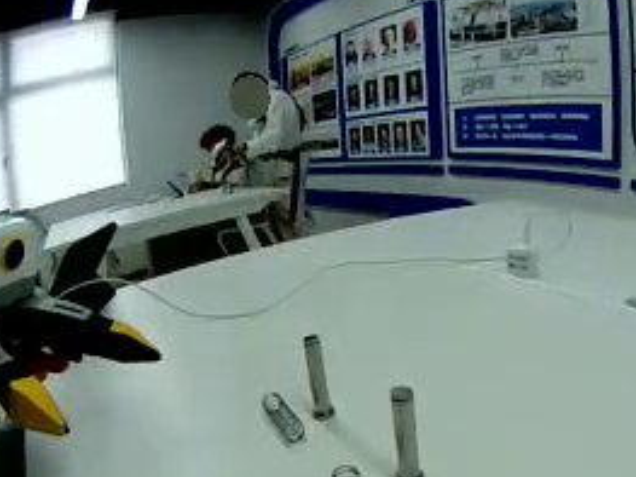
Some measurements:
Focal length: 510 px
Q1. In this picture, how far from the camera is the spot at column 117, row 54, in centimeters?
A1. 430.0 cm

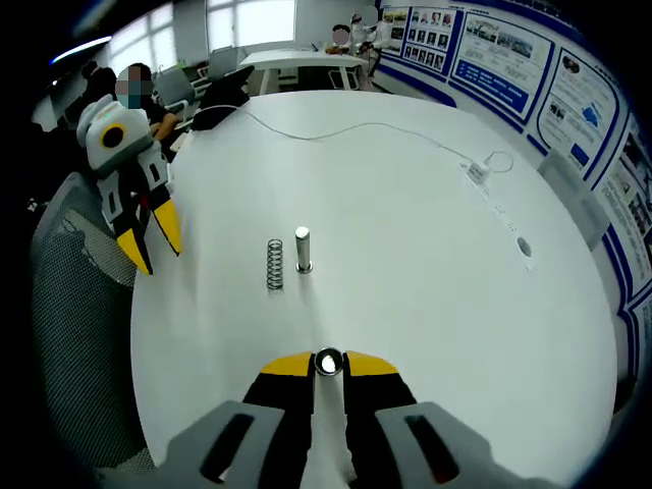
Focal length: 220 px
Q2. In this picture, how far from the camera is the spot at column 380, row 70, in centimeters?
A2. 281.4 cm

